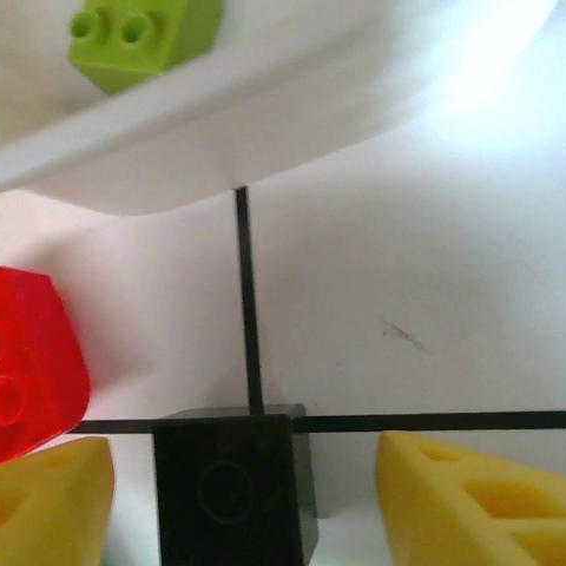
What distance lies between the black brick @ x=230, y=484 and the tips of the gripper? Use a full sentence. The gap from the gripper tips to the black brick @ x=230, y=484 is around 0.2 in.
